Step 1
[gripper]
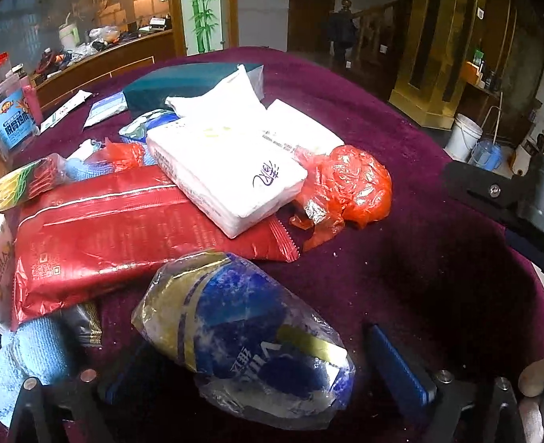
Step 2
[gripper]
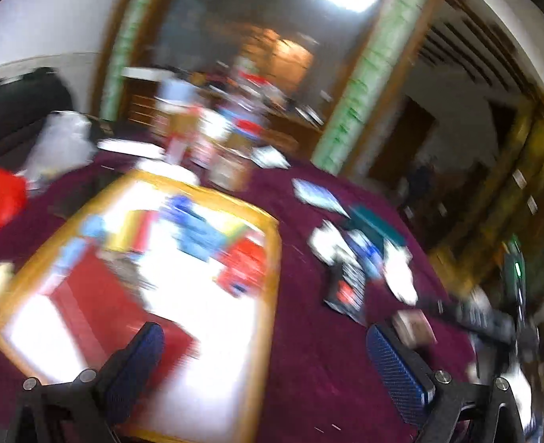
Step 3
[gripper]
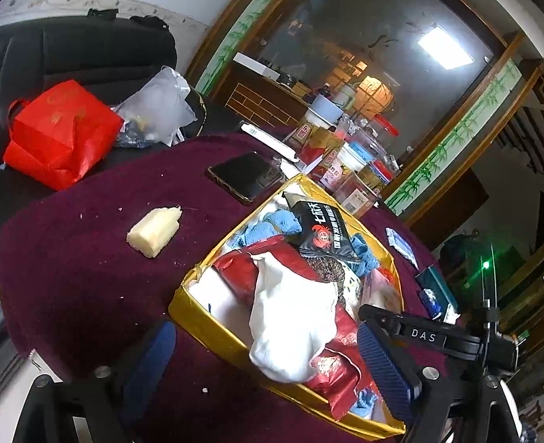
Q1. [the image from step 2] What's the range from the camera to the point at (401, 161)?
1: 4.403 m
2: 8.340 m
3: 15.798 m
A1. 1

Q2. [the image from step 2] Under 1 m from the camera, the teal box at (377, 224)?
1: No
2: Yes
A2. 2

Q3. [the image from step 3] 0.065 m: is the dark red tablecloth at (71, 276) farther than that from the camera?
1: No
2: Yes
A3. 2

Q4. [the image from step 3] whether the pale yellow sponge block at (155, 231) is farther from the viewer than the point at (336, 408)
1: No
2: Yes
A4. 2

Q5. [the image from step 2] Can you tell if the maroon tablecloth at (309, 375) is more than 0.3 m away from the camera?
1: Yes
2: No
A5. 2

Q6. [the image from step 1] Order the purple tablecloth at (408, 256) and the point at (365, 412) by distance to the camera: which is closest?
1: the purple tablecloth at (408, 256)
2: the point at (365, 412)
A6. 2

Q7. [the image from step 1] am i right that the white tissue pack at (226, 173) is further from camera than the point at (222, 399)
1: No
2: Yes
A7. 2

